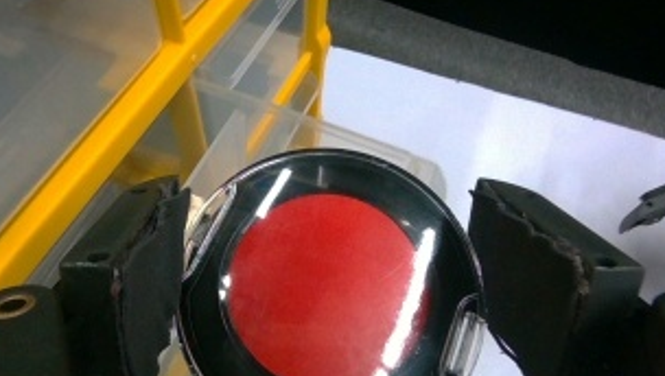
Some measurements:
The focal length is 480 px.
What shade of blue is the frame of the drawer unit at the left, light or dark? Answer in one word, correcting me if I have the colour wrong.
Yellow
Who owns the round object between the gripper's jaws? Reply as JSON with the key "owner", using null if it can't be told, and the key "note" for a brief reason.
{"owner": null, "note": "The photo doesn't show who owns it."}
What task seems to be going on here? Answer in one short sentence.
A gripper seems to be picking up or placing a round object beside a clear plastic drawer.
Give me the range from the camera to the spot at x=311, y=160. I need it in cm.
9.1 cm
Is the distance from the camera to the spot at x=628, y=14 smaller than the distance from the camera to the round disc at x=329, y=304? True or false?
false
